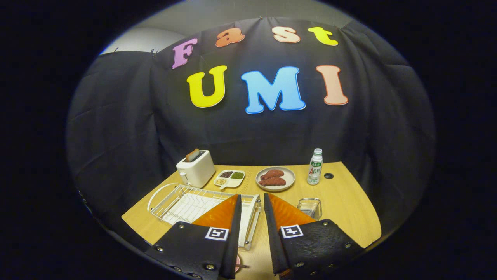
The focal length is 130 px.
Question: Does the camera see the surface at x=186, y=127 from a shorter distance than the surface at x=262, y=97? Return a boolean.
Answer: False

Question: Which one is more distant from the lens: the white divided dish @ x=230, y=178 or the light wooden bench @ x=345, y=197?
Answer: The white divided dish.

Question: Next, the distance between the light wooden bench @ x=345, y=197 and the white divided dish @ x=230, y=178. I need it in centimetres.
Answer: 58.7 cm.

Question: Say the depth of the surface at x=335, y=133. I need it in centimetres.
Answer: 67.8 cm.

Question: Give the 3D distance separating the small white bottle @ x=315, y=166 and the white toaster @ x=195, y=168. I need it in centimetres.
Answer: 56.5 cm.

Question: Assess if the small white bottle @ x=315, y=166 is at a larger distance from the camera than the white toaster @ x=195, y=168. Return a boolean.
Answer: False

Question: Distance of the surface at x=232, y=69 from the lens (centimetres)?
Answer: 65.8 cm.

